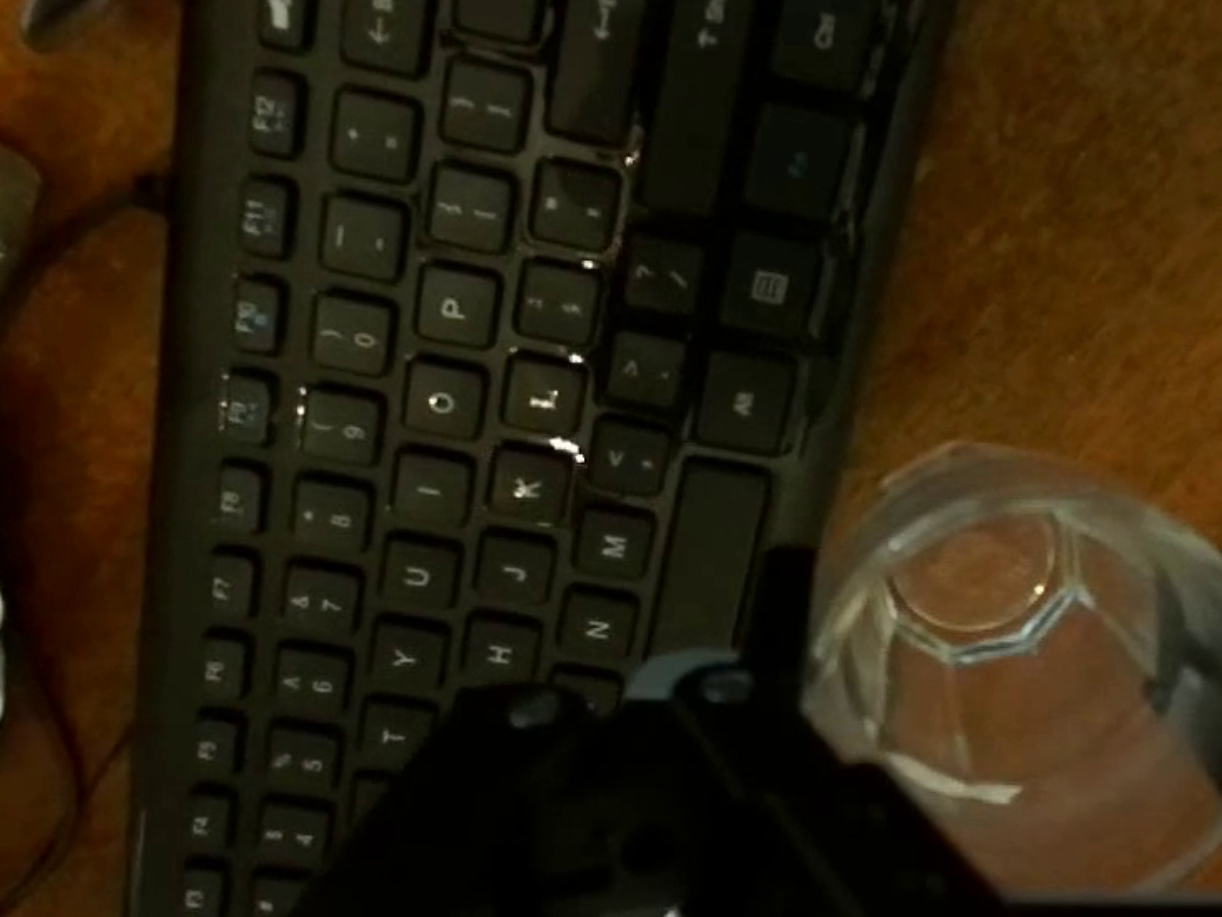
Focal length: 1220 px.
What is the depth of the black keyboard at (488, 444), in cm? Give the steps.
Real size ≈ 13.5 cm
Edge pixels: (161, 422), (839, 468)
Size in the image = √((839 − 161)² + (468 − 422)²) = 680 px
Depth = focal length × real size ÷ size in the image = 1220 × 13.5 ÷ 680 = 24.2 cm
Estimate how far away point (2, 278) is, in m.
0.24
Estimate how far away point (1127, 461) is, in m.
0.27
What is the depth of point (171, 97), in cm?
24.2
